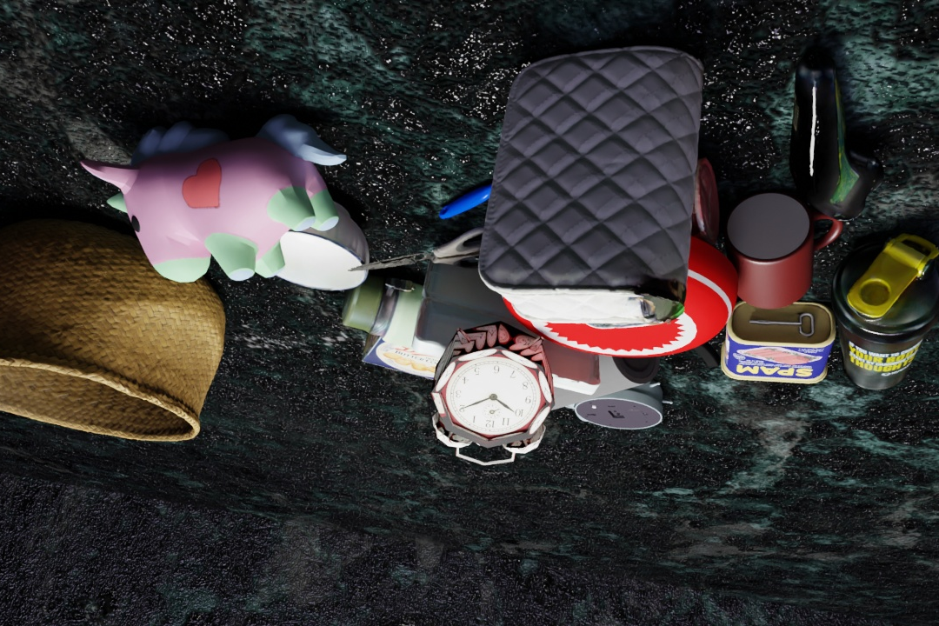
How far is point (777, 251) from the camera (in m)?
0.666
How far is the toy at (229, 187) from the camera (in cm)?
71.1
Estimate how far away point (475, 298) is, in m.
0.819
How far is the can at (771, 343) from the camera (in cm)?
88.0
